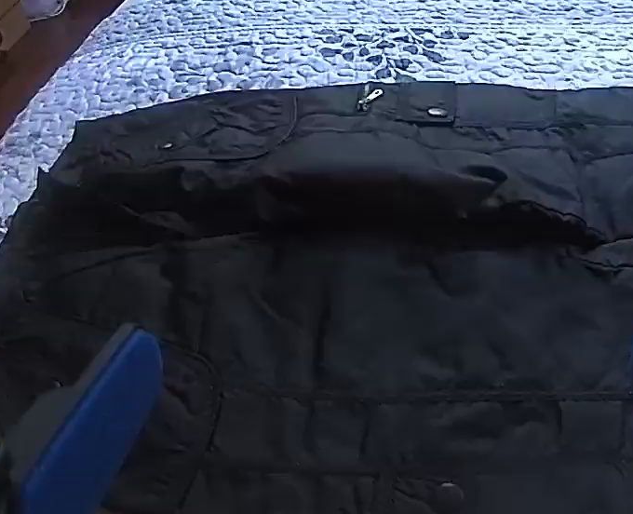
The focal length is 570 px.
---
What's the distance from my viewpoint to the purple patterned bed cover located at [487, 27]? roughly 0.653 metres
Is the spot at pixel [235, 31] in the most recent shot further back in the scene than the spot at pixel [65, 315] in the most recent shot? yep
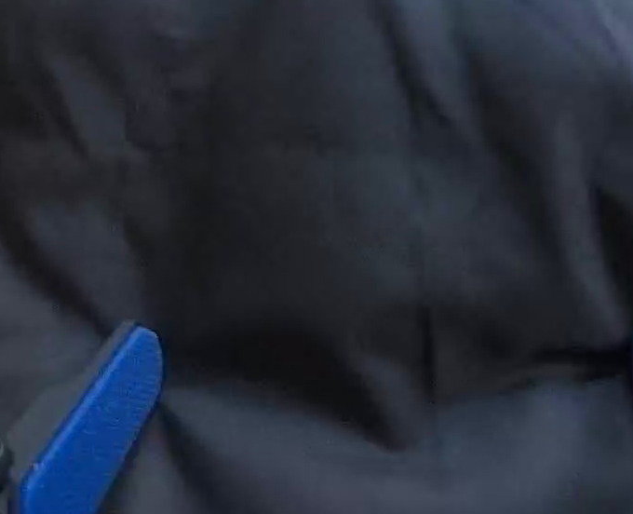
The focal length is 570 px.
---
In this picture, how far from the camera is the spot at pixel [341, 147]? roughly 0.109 metres
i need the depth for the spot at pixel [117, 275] roughly 0.123 metres
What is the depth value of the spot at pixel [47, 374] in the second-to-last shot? roughly 0.385 metres
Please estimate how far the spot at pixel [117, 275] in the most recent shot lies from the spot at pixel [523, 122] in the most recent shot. roughly 0.092 metres
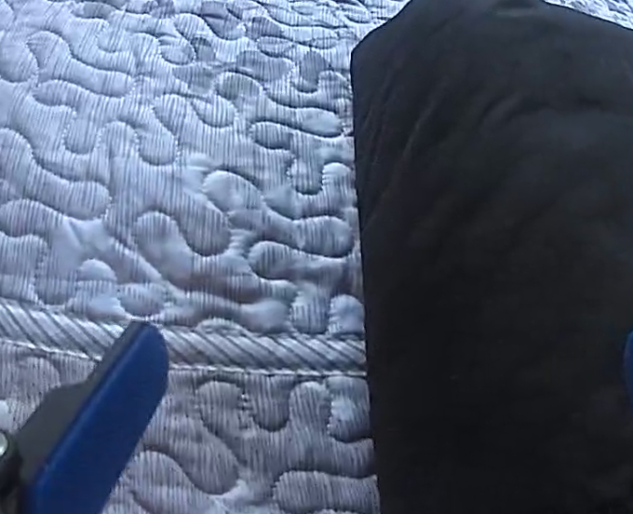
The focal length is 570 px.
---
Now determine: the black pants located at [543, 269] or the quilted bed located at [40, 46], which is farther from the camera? the quilted bed
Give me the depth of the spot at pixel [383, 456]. roughly 0.192 metres
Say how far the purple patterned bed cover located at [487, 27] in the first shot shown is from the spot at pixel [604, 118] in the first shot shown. roughly 0.256 metres
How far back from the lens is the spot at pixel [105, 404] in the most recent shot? roughly 0.094 metres
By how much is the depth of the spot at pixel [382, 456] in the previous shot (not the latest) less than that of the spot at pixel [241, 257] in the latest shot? 0.124 metres
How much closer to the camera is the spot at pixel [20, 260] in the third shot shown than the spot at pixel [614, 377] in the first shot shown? 0.111 metres
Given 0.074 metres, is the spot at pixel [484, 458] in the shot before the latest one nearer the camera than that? nope
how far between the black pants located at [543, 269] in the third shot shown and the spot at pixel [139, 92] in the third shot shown roughly 0.197 metres
